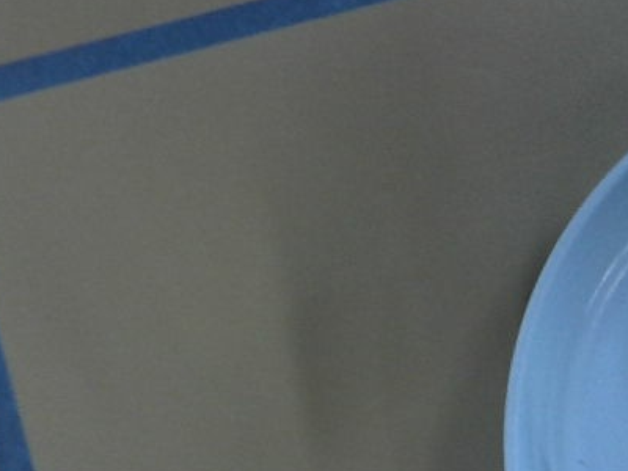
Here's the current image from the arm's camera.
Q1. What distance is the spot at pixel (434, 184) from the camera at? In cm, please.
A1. 21.4

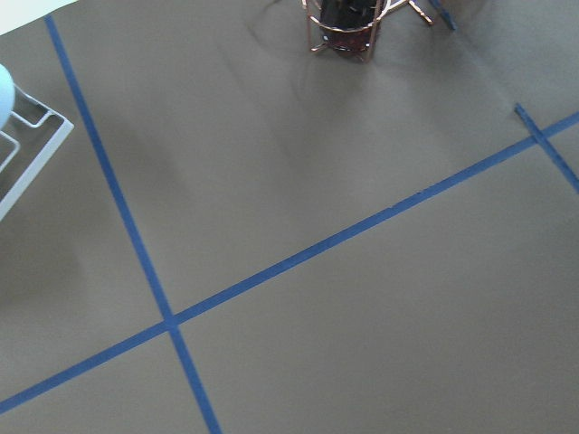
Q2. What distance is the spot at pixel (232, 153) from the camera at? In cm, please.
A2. 43.0

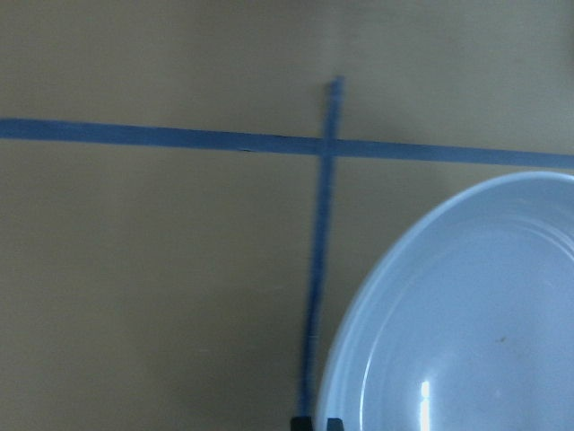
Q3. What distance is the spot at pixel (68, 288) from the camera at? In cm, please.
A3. 20.3

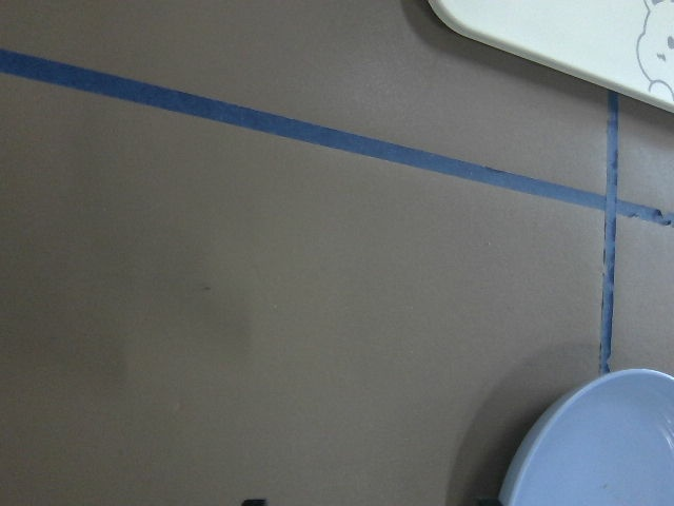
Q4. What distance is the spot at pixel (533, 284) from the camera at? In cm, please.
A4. 29.2

